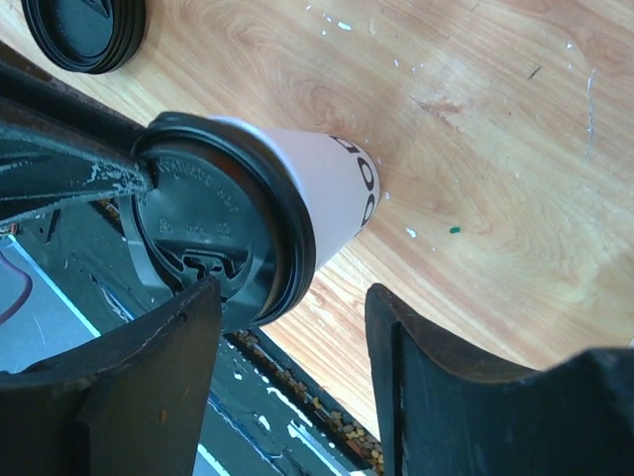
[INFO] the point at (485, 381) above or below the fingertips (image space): below
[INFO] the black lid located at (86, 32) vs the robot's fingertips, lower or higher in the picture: higher
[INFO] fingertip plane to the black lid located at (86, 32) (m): 0.234
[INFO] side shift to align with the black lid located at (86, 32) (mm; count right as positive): -160
